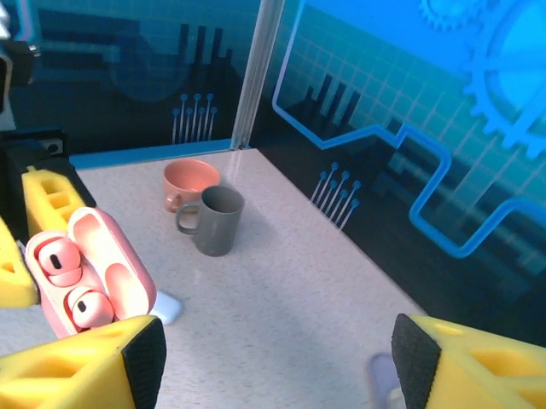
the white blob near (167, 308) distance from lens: 0.511m.
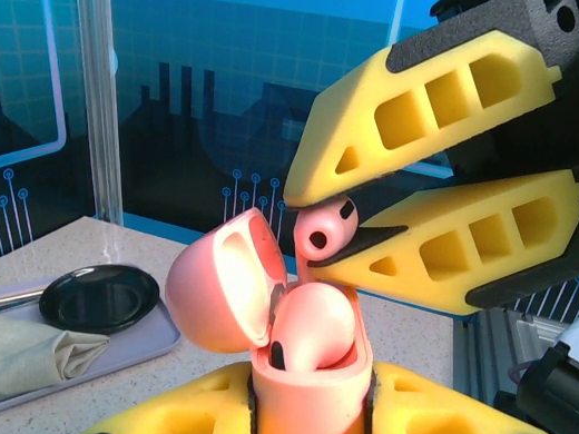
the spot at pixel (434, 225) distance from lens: 0.098m.
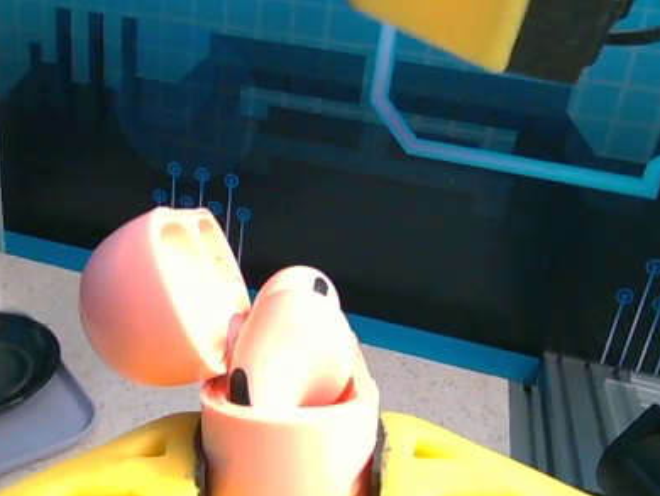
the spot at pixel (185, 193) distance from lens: 0.787m.
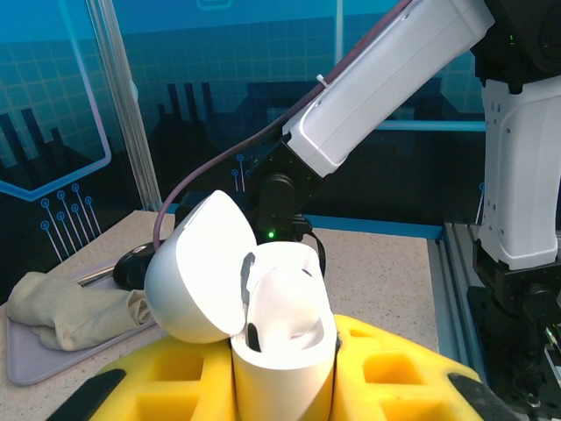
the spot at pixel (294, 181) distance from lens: 0.309m.
